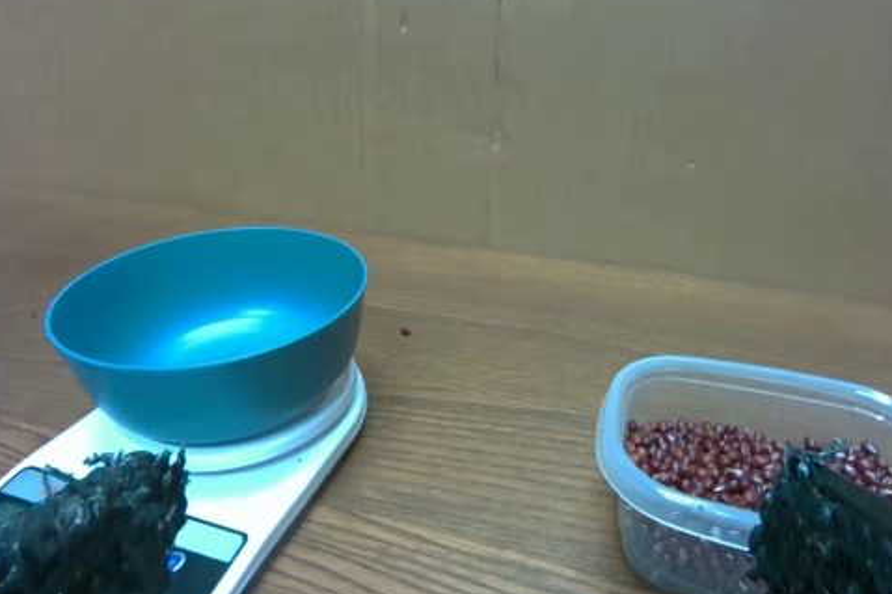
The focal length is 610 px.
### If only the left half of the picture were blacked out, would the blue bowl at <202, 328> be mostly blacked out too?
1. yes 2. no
1

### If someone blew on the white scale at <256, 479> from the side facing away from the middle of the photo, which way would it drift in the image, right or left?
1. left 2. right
2

